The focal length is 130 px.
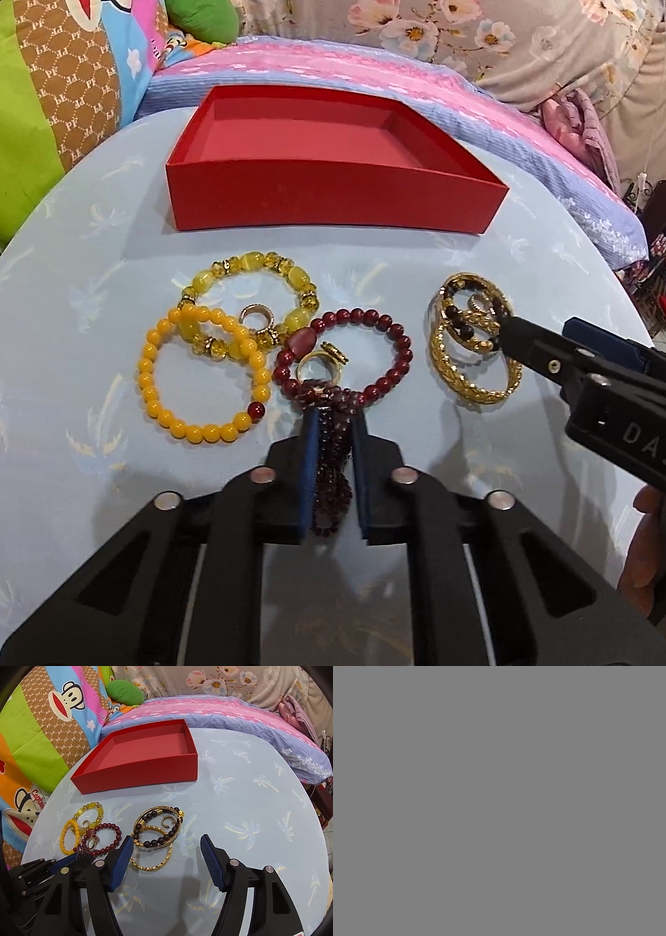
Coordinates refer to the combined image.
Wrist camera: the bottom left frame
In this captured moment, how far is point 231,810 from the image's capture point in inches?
6.44

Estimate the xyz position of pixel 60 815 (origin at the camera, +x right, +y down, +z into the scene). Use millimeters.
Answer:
(-231, 22, 211)

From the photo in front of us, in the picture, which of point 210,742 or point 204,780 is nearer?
point 204,780

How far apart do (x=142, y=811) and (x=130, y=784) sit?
61 millimetres

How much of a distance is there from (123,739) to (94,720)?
0.251 meters

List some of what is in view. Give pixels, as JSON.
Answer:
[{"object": "dark bead bracelet", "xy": [158, 842]}]

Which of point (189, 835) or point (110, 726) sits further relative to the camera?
point (110, 726)

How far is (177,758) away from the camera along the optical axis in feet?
0.570

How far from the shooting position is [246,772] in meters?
0.206

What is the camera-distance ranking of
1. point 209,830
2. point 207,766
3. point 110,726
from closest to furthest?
point 209,830 → point 207,766 → point 110,726

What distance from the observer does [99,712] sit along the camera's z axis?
1.480ft

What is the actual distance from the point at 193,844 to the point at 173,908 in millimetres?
79

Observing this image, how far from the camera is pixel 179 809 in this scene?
174 millimetres

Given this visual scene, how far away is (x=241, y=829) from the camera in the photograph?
0.144 m

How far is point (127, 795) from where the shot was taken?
0.694 feet

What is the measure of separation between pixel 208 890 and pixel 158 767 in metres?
0.175

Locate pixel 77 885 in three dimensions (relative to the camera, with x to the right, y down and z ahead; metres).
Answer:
(-0.056, 0.049, 0.054)

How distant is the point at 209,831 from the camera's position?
0.499 feet
